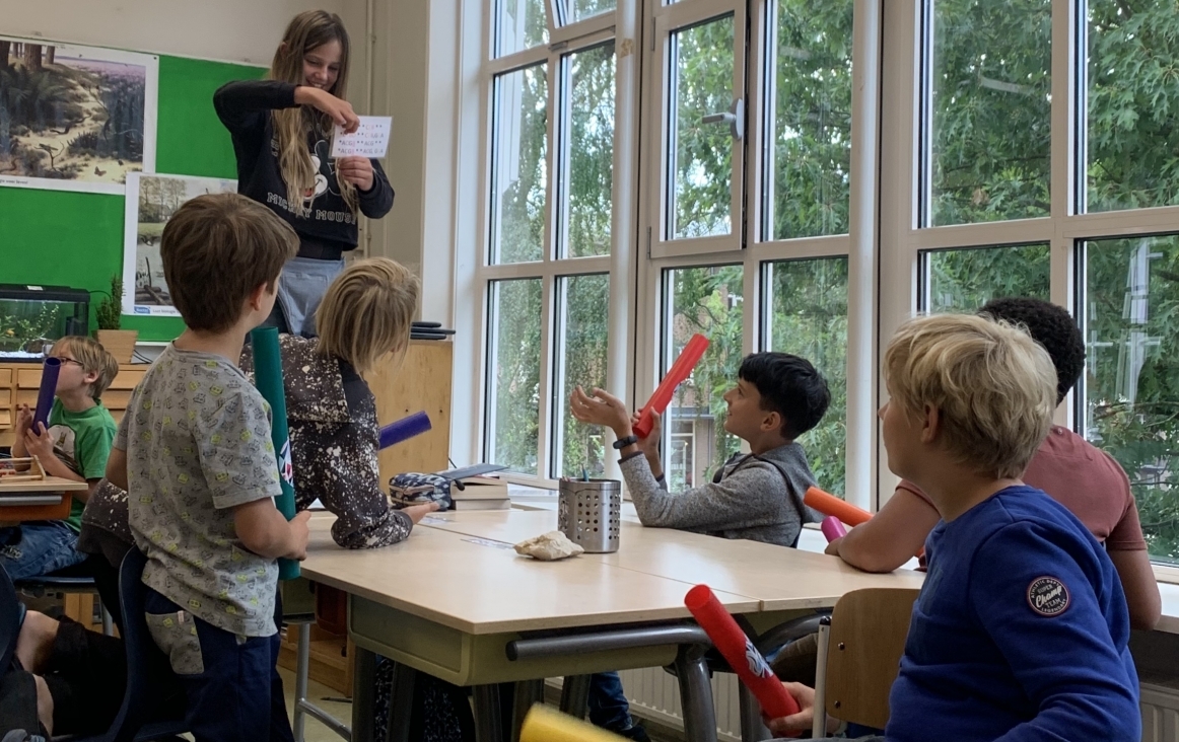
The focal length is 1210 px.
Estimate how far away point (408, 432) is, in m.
2.658
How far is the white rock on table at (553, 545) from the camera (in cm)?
225.0
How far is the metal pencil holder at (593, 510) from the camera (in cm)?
237.1
